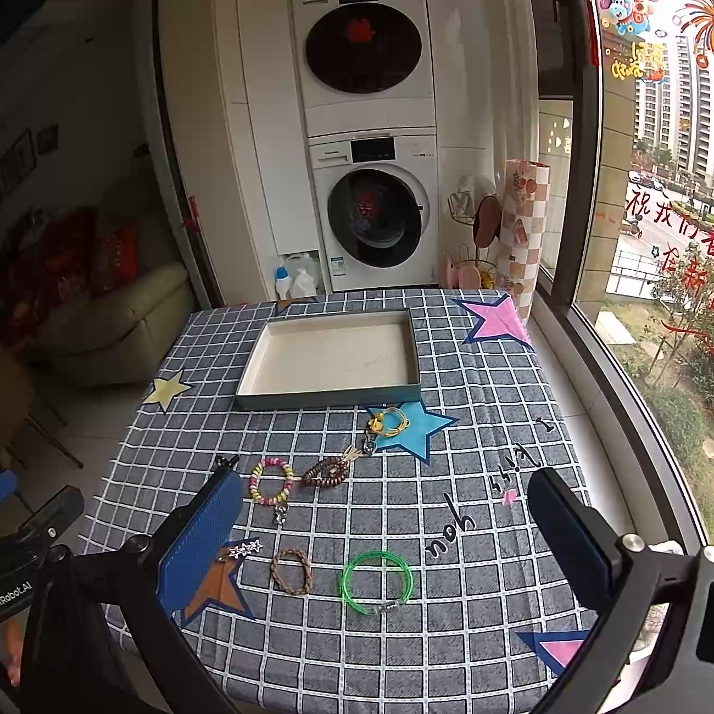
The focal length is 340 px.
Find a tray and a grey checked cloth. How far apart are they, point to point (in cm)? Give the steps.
Tray: pixel (342, 358), depth ≈ 57.6 cm
Grey checked cloth: pixel (448, 653), depth ≈ 24.4 cm
Difference across the image ≈ 32.9 cm
Depth difference = 57.6 − 24.4 = 33.2 cm
Total distance = √(difference across the image² + depth difference²) = √(32.9² + 33.2²) = 46.7 cm
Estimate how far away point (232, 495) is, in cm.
9.8
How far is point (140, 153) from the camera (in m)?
1.366
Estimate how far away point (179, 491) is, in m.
0.397
